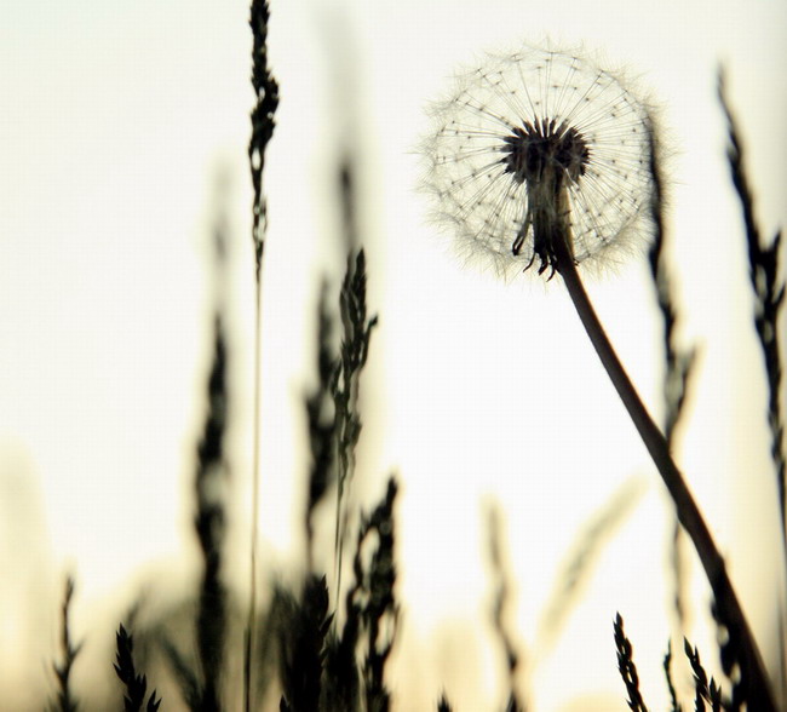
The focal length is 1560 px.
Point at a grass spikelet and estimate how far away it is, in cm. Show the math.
Position in the image: (762, 292)
Opposite edges: (722, 74), (783, 532)
Size in the image = √((783 − 722)² + (532 − 74)²) = 462 px
Real size ≈ 8.5 cm
Distance from the camera = focal length × real size / size in the image = 1560 × 8.5 / 462 = 28.7 cm
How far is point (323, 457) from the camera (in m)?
0.29
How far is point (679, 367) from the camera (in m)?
0.31
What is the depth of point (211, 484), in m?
0.33
